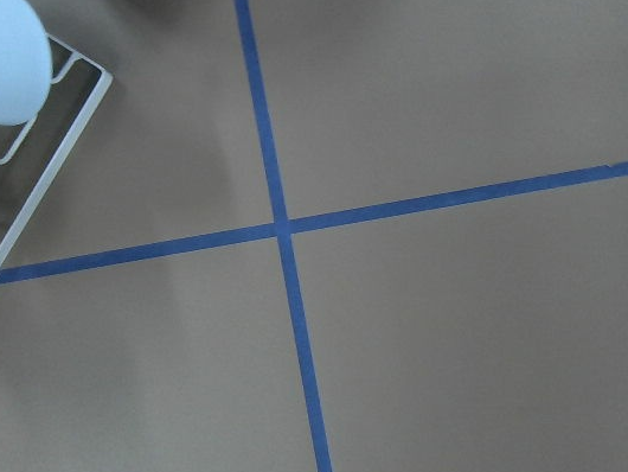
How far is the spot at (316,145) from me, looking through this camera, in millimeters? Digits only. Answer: 390
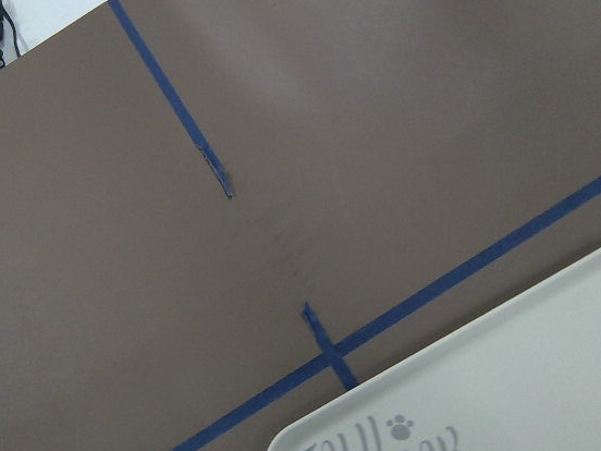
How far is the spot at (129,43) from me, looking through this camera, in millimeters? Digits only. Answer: 475
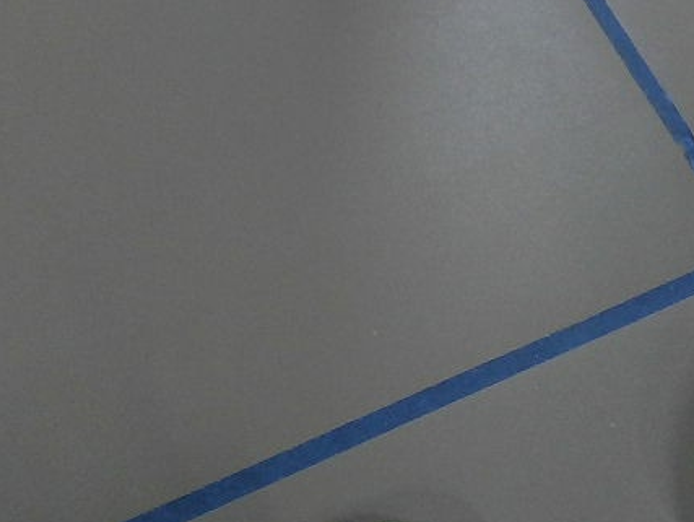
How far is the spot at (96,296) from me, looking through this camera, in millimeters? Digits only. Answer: 343
